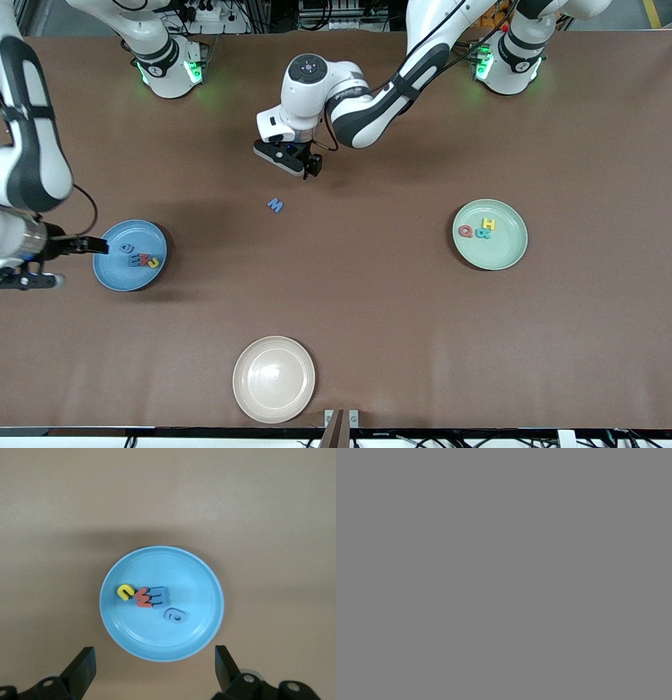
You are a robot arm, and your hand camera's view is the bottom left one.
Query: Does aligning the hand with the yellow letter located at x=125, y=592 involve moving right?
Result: Nope
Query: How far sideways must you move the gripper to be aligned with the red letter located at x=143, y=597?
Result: Left 3 centimetres
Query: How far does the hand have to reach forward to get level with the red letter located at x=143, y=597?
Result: Approx. 17 centimetres
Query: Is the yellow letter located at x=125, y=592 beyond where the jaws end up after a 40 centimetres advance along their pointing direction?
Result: Nope
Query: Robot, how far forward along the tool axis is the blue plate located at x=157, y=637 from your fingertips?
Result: Approx. 18 centimetres
